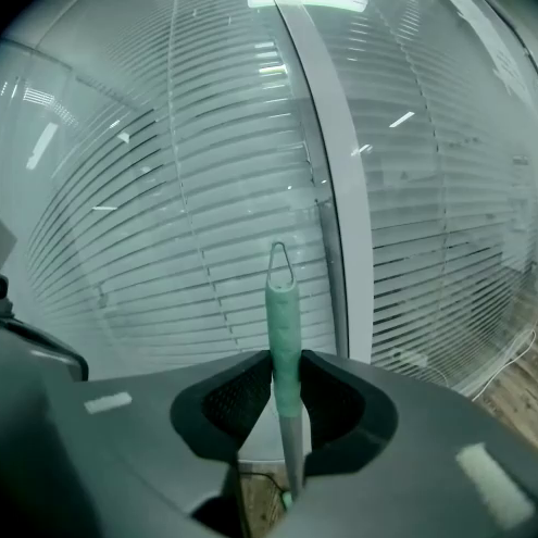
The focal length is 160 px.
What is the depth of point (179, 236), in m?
0.187
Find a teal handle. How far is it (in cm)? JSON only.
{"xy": [282, 296], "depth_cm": 9.9}
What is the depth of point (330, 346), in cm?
25.2
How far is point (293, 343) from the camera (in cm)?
10.2
